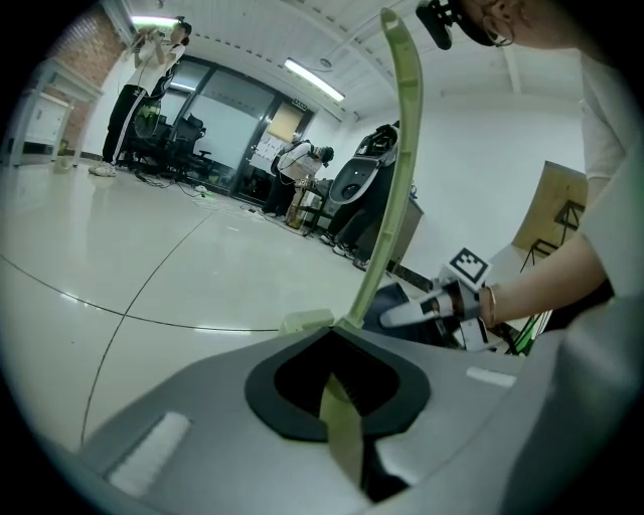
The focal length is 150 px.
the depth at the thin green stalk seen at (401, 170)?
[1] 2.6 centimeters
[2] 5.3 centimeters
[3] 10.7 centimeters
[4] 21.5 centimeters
3
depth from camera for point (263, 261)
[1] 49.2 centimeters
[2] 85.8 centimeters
1
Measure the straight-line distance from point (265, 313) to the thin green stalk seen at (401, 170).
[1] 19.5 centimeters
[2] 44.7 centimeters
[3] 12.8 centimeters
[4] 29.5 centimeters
4
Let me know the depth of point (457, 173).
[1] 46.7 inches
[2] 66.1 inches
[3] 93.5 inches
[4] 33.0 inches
1
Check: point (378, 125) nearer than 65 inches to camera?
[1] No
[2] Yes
1
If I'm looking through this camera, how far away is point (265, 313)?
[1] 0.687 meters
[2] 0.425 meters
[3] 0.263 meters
3
